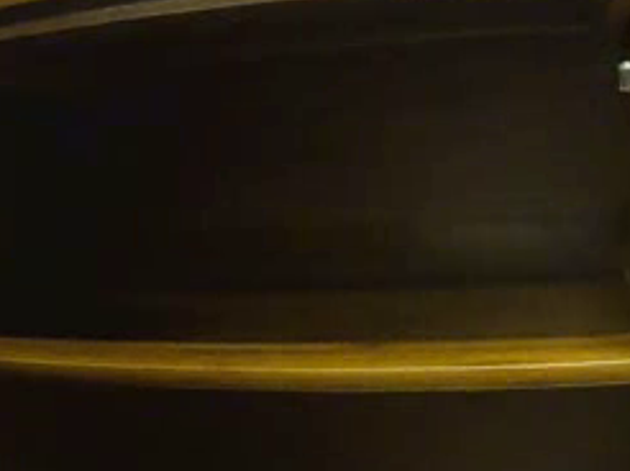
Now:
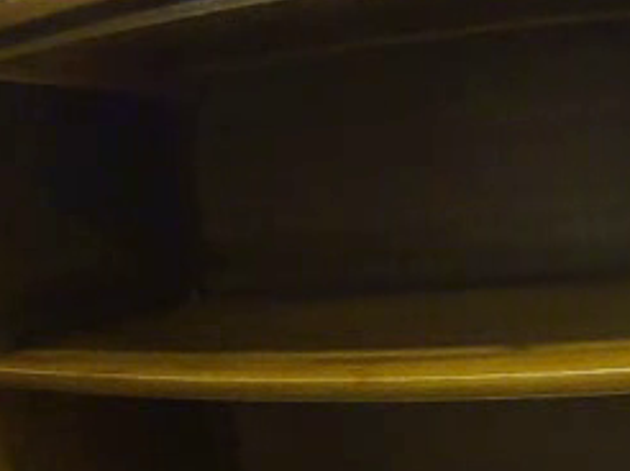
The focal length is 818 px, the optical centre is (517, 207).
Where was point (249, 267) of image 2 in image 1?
[137, 261]
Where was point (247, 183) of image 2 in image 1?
[138, 180]
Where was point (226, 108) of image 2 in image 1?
[122, 107]
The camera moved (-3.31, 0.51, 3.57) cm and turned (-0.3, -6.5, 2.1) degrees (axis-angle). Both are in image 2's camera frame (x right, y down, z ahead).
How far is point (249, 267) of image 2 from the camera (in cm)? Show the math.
Same point in image 1: (137, 261)
Lens distortion: too large to triangulate
Depth ≈ 82.0 cm
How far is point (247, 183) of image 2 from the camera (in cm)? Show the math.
Same point in image 1: (138, 180)
Lens distortion: too large to triangulate
Depth ≈ 81.2 cm
